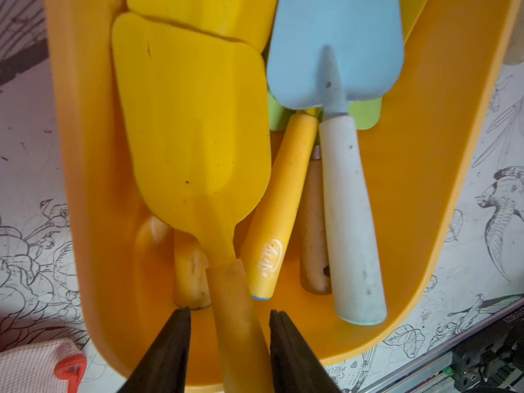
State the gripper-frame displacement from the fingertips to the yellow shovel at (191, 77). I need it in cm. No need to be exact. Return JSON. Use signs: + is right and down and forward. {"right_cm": -2, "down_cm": -9, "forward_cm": 5}
